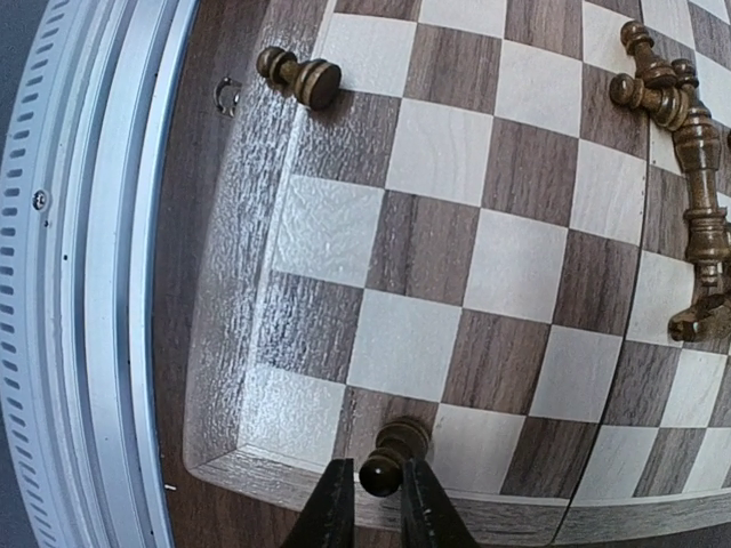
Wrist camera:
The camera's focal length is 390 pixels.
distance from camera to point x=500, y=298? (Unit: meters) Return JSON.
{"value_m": 0.112}

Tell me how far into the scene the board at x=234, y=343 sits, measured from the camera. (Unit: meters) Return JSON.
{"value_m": 0.119}

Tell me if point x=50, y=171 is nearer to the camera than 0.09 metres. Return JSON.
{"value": false}

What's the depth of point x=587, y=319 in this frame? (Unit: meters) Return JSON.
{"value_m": 0.110}

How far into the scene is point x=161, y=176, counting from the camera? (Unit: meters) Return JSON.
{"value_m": 0.145}

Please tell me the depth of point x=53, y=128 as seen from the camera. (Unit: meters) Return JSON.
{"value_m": 0.147}

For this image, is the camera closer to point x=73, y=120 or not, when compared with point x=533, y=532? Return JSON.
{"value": false}

